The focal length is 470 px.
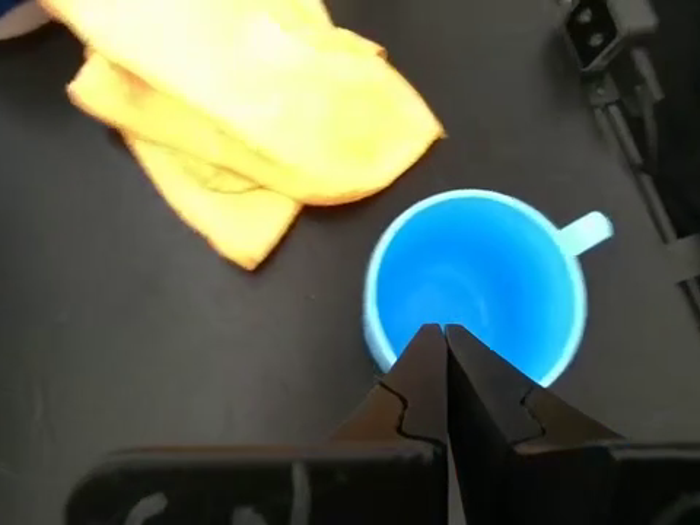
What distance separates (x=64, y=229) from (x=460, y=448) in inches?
10.31

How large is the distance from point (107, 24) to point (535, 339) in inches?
10.20

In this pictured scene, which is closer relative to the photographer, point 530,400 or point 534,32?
point 530,400

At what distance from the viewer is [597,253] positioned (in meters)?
0.279

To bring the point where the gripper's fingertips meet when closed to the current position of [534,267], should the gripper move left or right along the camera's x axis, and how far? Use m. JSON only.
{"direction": "right", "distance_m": 0.060}

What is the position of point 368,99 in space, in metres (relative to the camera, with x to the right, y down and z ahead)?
(0.011, -0.092, 0.269)

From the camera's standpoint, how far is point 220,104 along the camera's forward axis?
244mm

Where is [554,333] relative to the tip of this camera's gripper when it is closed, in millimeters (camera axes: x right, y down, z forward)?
(62, 9, 77)

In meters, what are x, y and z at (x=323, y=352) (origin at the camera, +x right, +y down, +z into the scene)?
(-0.014, 0.049, 0.261)

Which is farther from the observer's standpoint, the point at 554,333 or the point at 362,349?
the point at 362,349

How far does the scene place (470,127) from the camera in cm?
29.6

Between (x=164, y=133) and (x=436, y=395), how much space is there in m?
0.244

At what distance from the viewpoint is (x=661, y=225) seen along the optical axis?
285 millimetres

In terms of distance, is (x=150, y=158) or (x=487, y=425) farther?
(x=150, y=158)

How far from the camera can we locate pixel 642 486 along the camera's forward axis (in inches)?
1.33

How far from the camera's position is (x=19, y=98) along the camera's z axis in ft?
0.952

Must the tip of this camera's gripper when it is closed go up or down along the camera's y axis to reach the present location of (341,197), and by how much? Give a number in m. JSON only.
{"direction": "up", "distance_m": 0.055}

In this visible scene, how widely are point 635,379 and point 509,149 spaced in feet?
0.526

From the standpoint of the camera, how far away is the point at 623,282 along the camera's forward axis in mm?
276

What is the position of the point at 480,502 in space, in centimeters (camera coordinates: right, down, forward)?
(2.1, 3.8, 7.3)

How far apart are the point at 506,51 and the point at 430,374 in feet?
0.979

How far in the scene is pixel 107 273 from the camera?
0.879ft

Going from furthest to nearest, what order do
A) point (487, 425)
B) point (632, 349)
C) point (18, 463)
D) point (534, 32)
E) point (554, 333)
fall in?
1. point (534, 32)
2. point (632, 349)
3. point (18, 463)
4. point (554, 333)
5. point (487, 425)

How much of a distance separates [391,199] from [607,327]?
0.152m

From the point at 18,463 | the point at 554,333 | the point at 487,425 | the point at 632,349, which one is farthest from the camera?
the point at 632,349

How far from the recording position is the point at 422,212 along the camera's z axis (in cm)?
18.6

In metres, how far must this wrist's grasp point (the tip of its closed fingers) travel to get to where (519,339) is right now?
0.130
